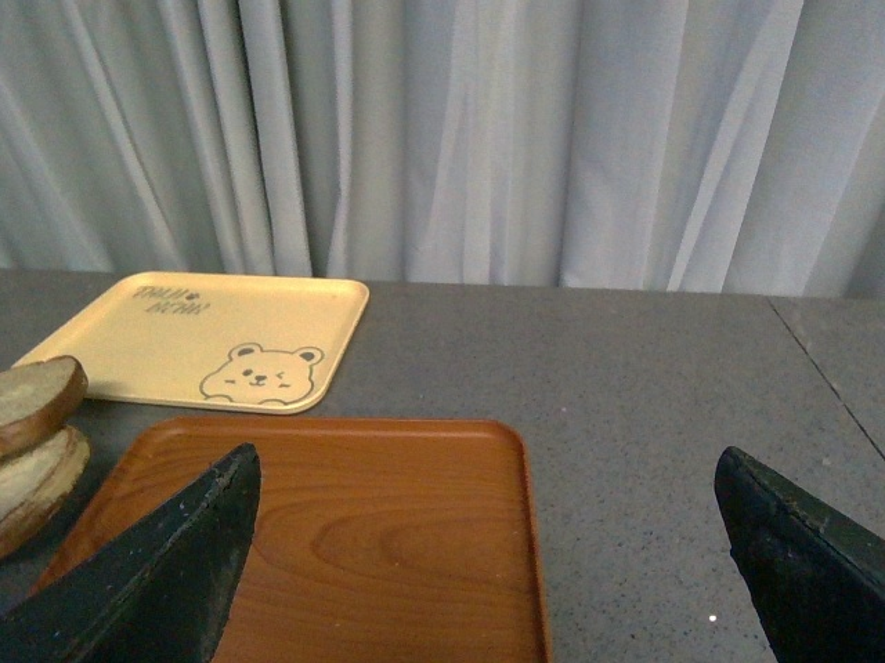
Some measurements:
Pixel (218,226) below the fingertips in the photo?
No.
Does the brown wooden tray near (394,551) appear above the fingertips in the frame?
No.
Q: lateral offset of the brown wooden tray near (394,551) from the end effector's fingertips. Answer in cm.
Left: 4 cm.
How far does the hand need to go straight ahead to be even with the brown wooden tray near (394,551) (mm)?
Approx. 165 mm.
